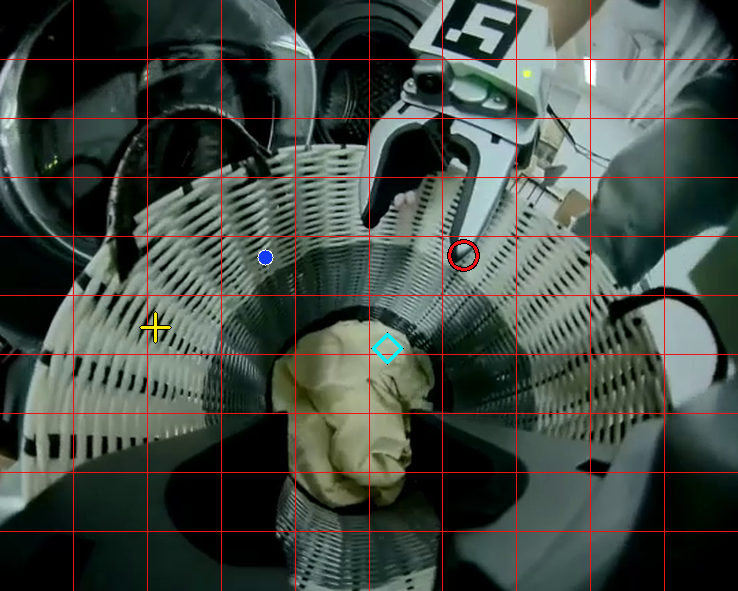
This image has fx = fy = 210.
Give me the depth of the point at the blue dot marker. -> 211 mm
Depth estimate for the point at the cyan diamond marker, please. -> 346 mm
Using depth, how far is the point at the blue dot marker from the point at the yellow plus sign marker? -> 135 mm
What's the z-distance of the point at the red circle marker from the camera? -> 144 mm
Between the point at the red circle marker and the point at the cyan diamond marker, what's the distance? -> 238 mm
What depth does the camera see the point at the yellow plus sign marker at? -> 95 mm
